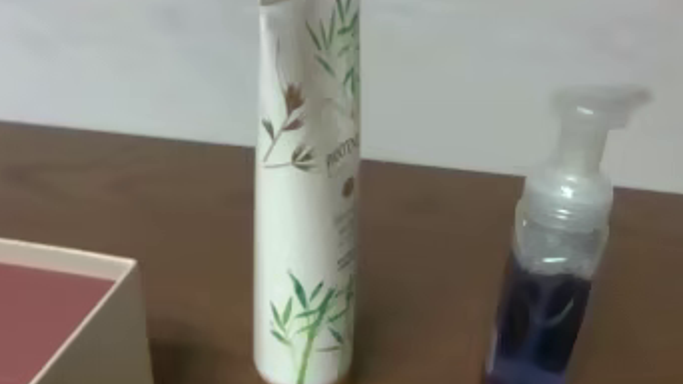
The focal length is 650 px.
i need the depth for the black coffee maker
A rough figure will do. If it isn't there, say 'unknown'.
unknown
Is the camera more than 30 centimeters away from the point at <30, 33>? Reply YES or NO.
YES
Let me know the depth of the point at <592, 237>. A rough figure will do.
29 centimeters from the camera.
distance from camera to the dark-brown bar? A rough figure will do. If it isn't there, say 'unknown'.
unknown
